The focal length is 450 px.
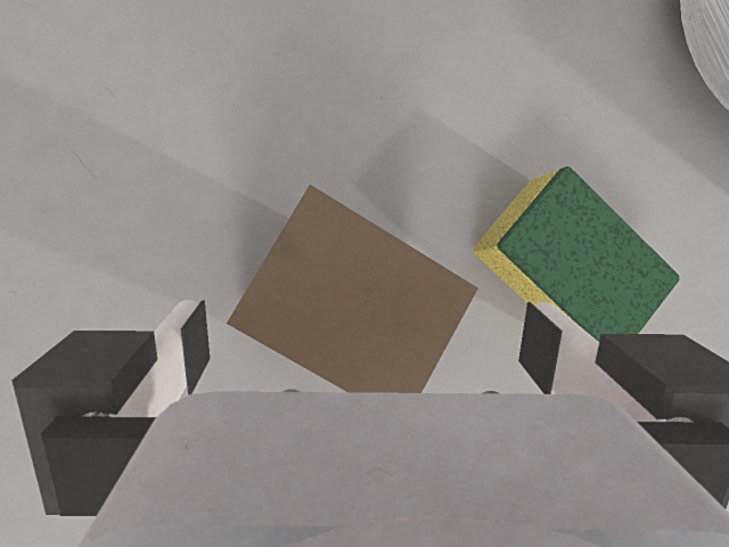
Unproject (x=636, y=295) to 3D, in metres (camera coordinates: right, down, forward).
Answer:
(0.146, 0.012, 0.257)

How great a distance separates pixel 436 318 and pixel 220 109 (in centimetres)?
16.9

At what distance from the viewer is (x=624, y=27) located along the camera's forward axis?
0.302 metres

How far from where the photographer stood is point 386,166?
264mm

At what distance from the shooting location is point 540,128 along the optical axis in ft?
0.940

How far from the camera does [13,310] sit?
0.715 ft

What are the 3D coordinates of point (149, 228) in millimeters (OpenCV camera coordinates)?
(-117, -25, 234)

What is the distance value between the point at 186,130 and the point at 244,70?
48mm

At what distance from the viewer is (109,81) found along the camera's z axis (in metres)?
0.231

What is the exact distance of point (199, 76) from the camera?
242mm

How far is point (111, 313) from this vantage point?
22.8 cm

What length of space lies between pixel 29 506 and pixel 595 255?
324 millimetres

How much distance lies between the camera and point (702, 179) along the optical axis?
31.1 cm

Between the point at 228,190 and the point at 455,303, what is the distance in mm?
142
